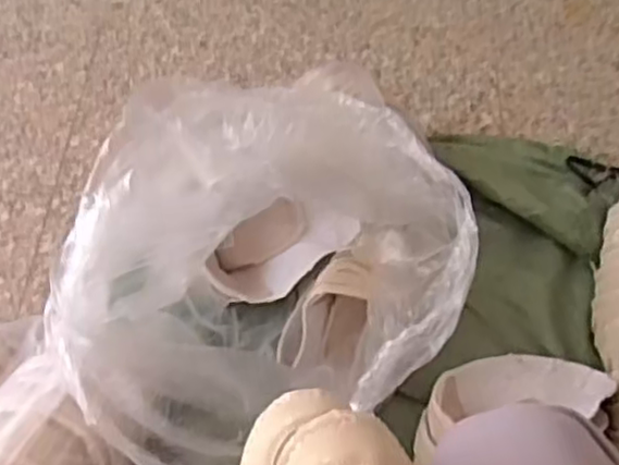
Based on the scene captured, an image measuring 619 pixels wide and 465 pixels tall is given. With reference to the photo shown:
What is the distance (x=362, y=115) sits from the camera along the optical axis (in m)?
0.69

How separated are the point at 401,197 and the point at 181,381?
271 millimetres

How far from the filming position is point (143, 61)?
110.1 cm

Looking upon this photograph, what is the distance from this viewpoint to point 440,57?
1.11 metres

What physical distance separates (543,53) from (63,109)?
27.84 inches

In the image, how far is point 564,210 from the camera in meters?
0.93

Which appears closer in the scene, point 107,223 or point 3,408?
point 107,223

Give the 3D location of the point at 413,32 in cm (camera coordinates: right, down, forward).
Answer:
(15.9, -30.5, 113.4)

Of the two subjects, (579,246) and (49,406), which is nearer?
(49,406)

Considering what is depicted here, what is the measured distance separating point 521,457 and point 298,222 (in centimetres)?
46.1

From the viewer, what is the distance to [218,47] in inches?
43.89

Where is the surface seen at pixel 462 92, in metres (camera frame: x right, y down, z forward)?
(0.221, -0.203, 1.075)

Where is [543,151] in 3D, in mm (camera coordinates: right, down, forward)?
(310, -107, 990)

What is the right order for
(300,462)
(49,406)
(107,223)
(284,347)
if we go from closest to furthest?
(300,462) → (107,223) → (49,406) → (284,347)

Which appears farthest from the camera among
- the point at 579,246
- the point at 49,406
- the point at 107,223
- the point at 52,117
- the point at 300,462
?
the point at 52,117

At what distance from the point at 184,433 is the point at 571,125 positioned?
2.284 feet

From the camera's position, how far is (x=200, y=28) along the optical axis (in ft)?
3.73

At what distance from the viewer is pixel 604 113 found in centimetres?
105.7

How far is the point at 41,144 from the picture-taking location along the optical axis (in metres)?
1.02

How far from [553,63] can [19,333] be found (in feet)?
2.69

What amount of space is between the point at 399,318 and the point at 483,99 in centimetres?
51.5

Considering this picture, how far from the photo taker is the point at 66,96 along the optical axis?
1070mm
